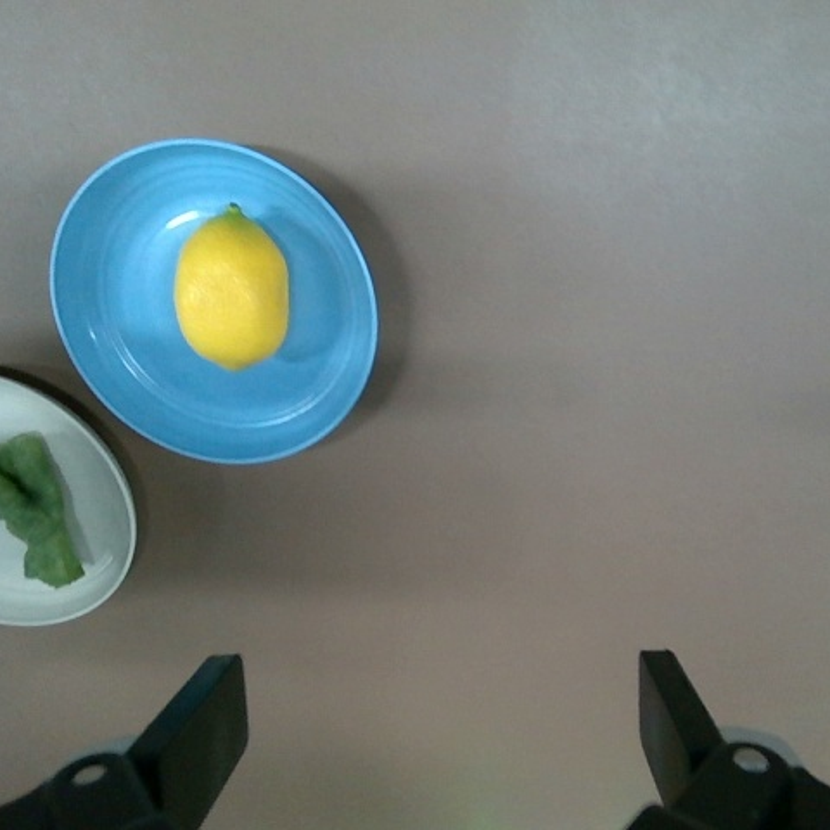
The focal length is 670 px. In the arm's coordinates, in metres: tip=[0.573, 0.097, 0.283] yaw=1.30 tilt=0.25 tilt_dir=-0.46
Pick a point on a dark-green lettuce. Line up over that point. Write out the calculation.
Dark-green lettuce: at (18, 493)
Going straight down, the gripper lands at: (487, 354)
Error right in the picture: about -0.318 m
Error up in the picture: about -0.089 m
Picture right, in the arm's axes = (cos(yaw), sin(yaw)) = (cos(1.30), sin(1.30)) = (0.267, 0.964)
Picture up, in the arm's axes = (-sin(yaw), cos(yaw)) = (-0.964, 0.267)
Move = error right * picture right + error up * picture up = -0.318 * (0.267, 0.964) + (-0.089) * (-0.964, 0.267) = (0.001, -0.330) m
Goal = tip + move = (0.573, 0.097) + (0.001, -0.330) = (0.574, -0.233) m
Length of the move = sqrt(0.001^2 + (-0.330)^2) = 0.330 m
Lined up before moving (within 0.02 m)? 0.330 >= 0.02, so no
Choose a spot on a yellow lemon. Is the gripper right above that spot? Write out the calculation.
Yellow lemon: at (230, 289)
Going straight down, the gripper lands at: (487, 354)
Error right in the picture: about -0.134 m
Error up in the picture: about 0.053 m
Picture right, in the arm's axes = (cos(yaw), sin(yaw)) = (cos(1.30), sin(1.30)) = (0.267, 0.964)
Picture up, in the arm's axes = (-sin(yaw), cos(yaw)) = (-0.964, 0.267)
Move = error right * picture right + error up * picture up = -0.134 * (0.267, 0.964) + 0.053 * (-0.964, 0.267) = (-0.087, -0.115) m
Goal = tip + move = (0.573, 0.097) + (-0.087, -0.115) = (0.486, -0.018) m
Length of the move = sqrt((-0.087)^2 + (-0.115)^2) = 0.144 m
Lined up (within 0.02 m)? 0.144 >= 0.02, so no
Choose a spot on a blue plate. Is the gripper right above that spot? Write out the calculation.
Blue plate: at (121, 261)
Going straight down, the gripper lands at: (487, 354)
Error right in the picture: about -0.222 m
Error up in the picture: about 0.062 m
Picture right, in the arm's axes = (cos(yaw), sin(yaw)) = (cos(1.30), sin(1.30)) = (0.267, 0.964)
Picture up, in the arm's axes = (-sin(yaw), cos(yaw)) = (-0.964, 0.267)
Move = error right * picture right + error up * picture up = -0.222 * (0.267, 0.964) + 0.062 * (-0.964, 0.267) = (-0.119, -0.197) m
Goal = tip + move = (0.573, 0.097) + (-0.119, -0.197) = (0.454, -0.100) m
Length of the move = sqrt((-0.119)^2 + (-0.197)^2) = 0.230 m
Lined up (within 0.02 m)? 0.230 >= 0.02, so no
